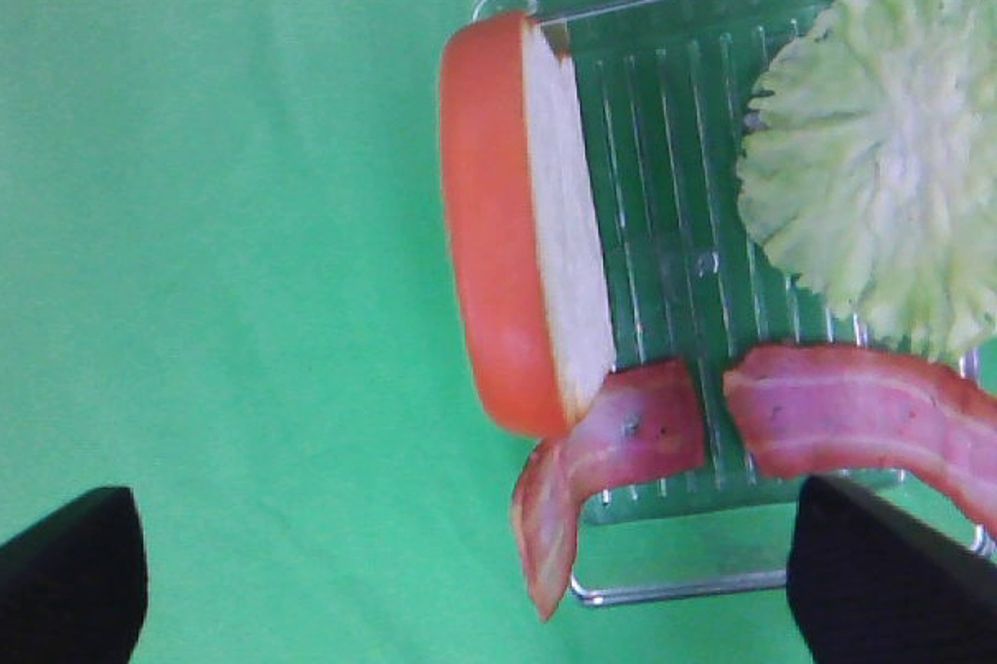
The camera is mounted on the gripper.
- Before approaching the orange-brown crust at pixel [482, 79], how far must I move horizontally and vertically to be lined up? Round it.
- 0 centimeters right, 6 centimeters up.
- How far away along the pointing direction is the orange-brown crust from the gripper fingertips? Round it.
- ~7 centimeters.
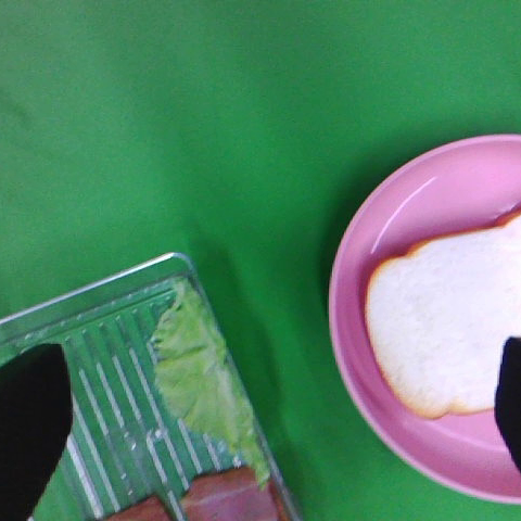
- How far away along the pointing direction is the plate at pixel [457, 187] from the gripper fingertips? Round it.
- ~21 centimeters.
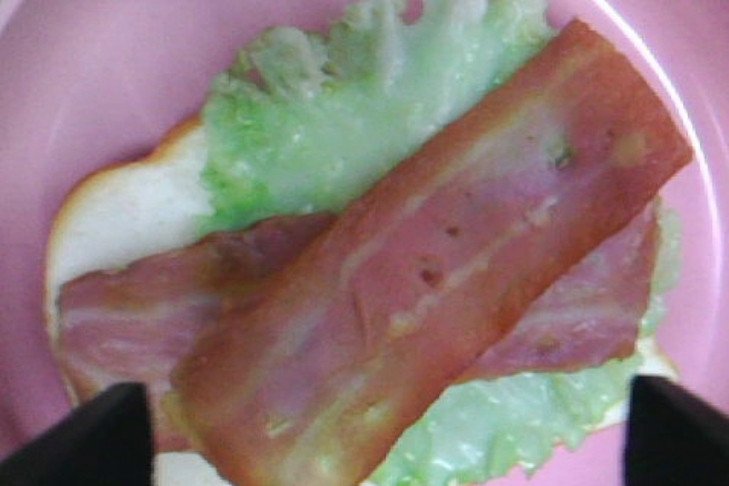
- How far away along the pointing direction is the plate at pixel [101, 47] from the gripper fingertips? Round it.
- ~7 centimeters.
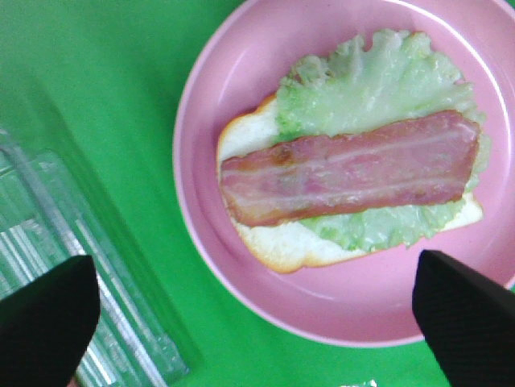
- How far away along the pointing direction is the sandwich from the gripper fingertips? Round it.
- ~10 centimeters.
